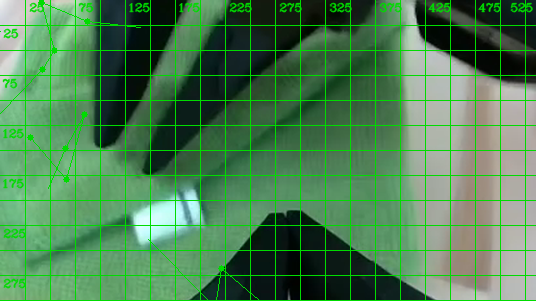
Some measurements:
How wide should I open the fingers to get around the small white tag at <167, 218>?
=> 13 millimetres
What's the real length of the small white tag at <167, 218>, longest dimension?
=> 23 millimetres
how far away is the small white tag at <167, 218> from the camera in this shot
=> 140 millimetres
